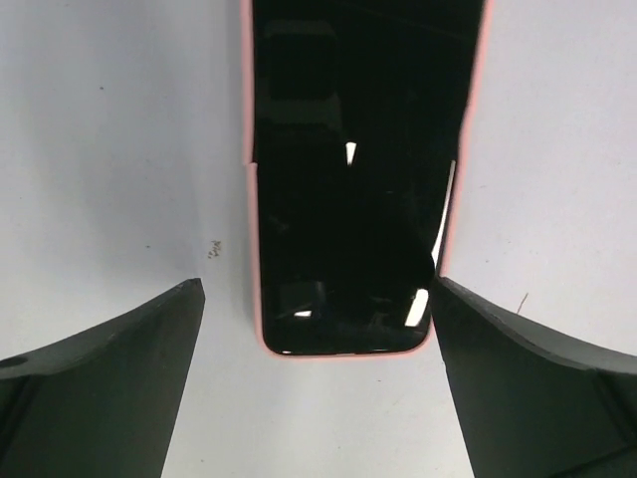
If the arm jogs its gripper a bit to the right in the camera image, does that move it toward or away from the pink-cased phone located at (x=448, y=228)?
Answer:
Toward.
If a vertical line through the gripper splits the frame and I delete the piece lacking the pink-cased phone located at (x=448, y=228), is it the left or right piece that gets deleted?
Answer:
Left.
